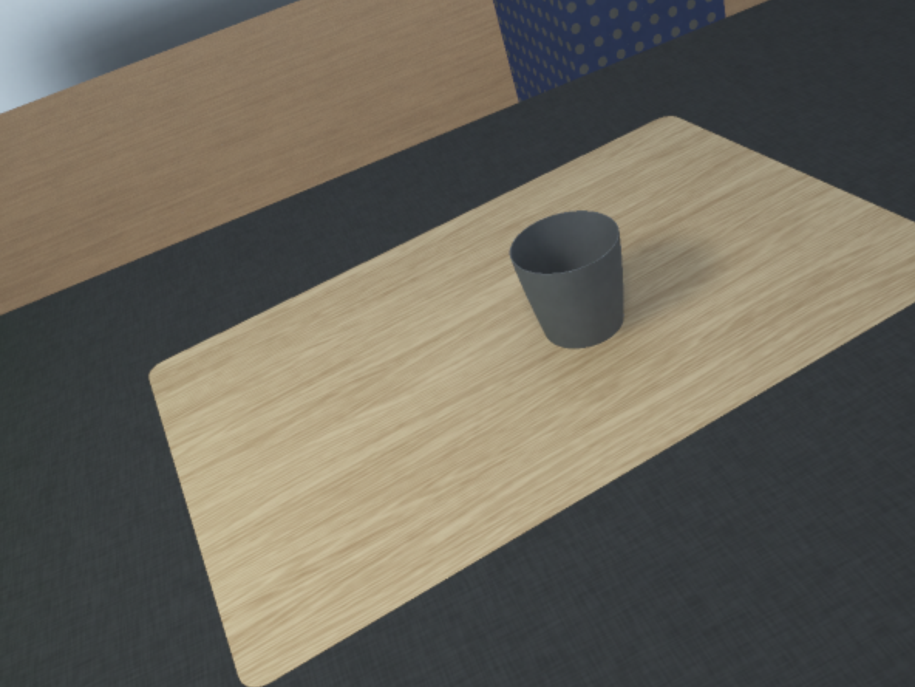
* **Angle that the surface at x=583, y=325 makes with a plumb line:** 8 degrees
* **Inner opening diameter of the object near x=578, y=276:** 8.9 cm
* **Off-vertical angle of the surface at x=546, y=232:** 5 degrees
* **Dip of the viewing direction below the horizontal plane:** 36 degrees
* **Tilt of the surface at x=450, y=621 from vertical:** 90 degrees
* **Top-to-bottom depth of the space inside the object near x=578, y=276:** 7.8 cm
